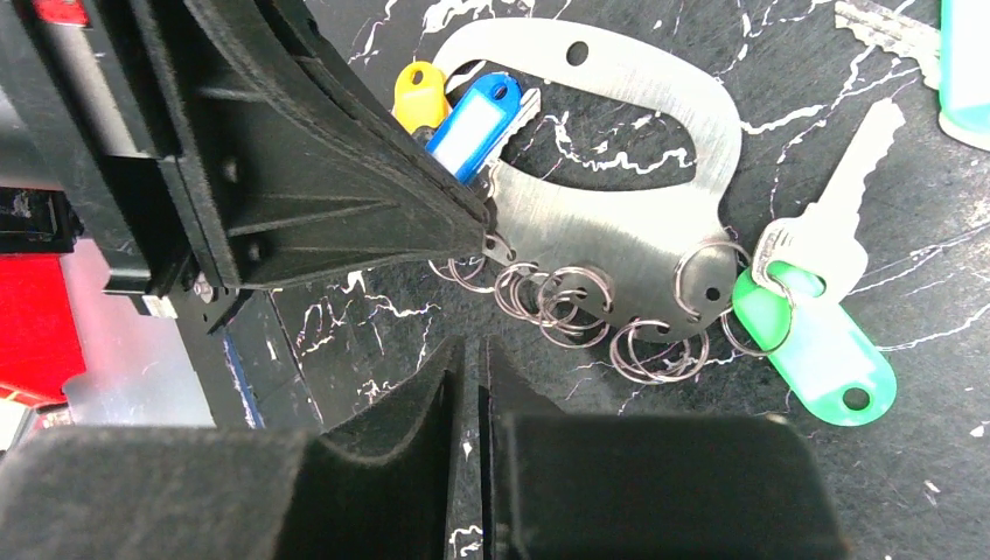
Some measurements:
To avoid the yellow key located at (420, 110), the gripper should sidestep right.
The green key located at (836, 372), as compared with the yellow key located at (420, 110), is found further to the right in the image.
Considering only the image's vertical axis, the way the green key located at (836, 372) lies from the yellow key located at (420, 110) is down.
